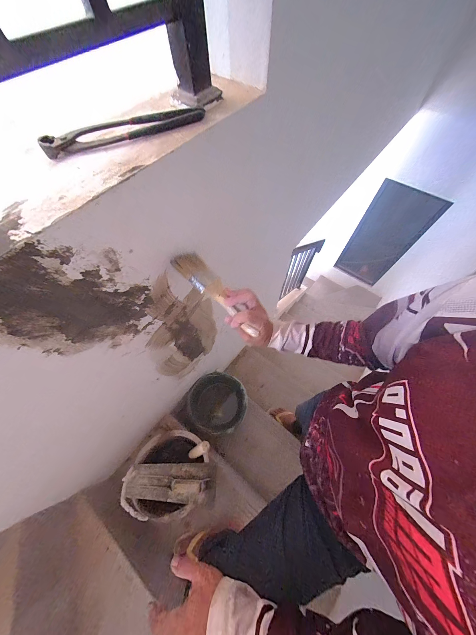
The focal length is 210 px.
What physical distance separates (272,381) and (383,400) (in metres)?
1.10

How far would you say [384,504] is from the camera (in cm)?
22.8

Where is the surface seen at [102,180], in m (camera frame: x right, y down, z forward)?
(-0.165, -0.167, 0.257)

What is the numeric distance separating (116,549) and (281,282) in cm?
175.7

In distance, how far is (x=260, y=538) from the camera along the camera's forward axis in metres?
0.43

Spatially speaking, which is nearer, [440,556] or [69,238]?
[440,556]

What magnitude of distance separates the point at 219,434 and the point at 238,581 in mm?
678

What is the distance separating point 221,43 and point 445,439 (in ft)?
2.00

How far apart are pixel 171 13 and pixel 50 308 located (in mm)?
395

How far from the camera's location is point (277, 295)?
195.0cm

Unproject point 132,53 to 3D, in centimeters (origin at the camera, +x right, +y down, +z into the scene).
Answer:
(-15.4, -38.3, 30.7)

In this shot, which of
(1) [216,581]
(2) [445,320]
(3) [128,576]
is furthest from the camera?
(3) [128,576]

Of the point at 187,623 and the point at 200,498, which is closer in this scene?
the point at 187,623

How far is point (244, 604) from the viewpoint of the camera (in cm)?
32.7

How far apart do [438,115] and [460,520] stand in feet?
7.06

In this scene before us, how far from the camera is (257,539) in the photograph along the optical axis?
43.0cm

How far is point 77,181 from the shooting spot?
10.11 inches

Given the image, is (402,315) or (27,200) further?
(402,315)

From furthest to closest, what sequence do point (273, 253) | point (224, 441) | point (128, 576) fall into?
point (273, 253), point (224, 441), point (128, 576)

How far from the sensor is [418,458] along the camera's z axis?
0.20m

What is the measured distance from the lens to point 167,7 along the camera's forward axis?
0.25m

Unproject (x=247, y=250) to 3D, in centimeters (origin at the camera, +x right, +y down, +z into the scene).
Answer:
(7.0, -50.8, 160.0)

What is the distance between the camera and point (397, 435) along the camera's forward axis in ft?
0.76
